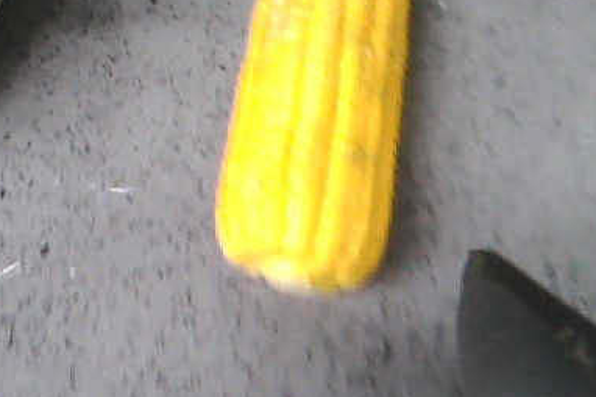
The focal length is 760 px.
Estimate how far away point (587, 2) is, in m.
0.263
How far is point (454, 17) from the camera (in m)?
0.269
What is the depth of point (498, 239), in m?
0.236
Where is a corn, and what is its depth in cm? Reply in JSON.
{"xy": [305, 194], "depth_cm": 20.3}
